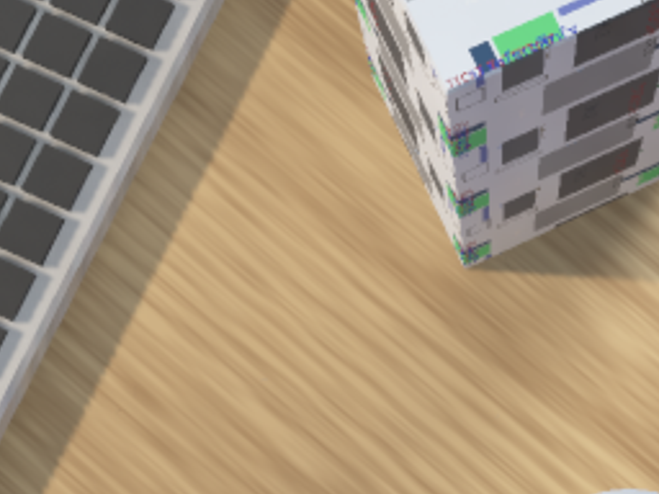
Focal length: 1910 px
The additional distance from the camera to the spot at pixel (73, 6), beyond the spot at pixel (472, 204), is 9.3cm.
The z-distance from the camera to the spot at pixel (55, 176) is 61.0cm.
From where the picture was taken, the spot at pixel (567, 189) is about 56.3cm away.
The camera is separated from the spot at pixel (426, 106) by 48.1cm.
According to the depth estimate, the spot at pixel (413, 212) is 61.6cm from the camera.
